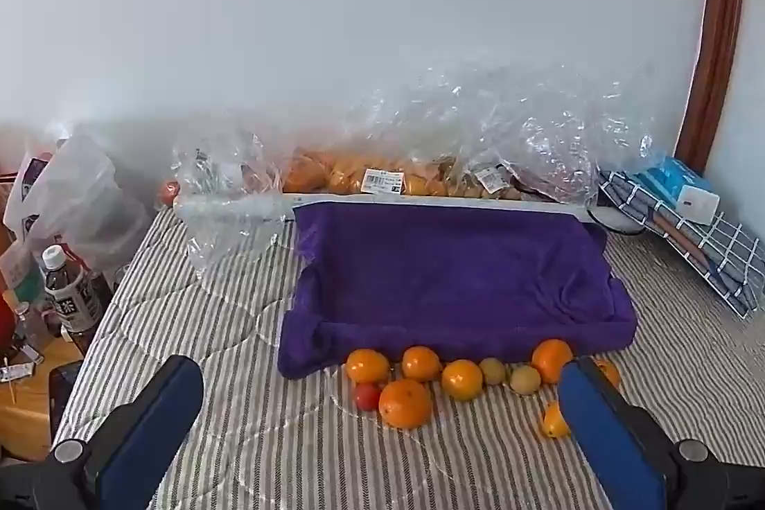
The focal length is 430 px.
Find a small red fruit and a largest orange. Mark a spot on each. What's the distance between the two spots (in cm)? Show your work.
Small red fruit: at (366, 393), depth ≈ 33.1 cm
Largest orange: at (405, 405), depth ≈ 30.9 cm
Difference across the image ≈ 3.1 cm
Depth difference = 33.1 - 30.9 = 2.2 cm
Total distance = √(difference across the image² + depth difference²) = √(3.1² + 2.2²) = 3.8 cm
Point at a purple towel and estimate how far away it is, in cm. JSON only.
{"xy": [475, 283], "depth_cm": 45.9}
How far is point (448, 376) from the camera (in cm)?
33.8
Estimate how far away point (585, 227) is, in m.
0.527
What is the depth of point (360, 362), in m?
0.344
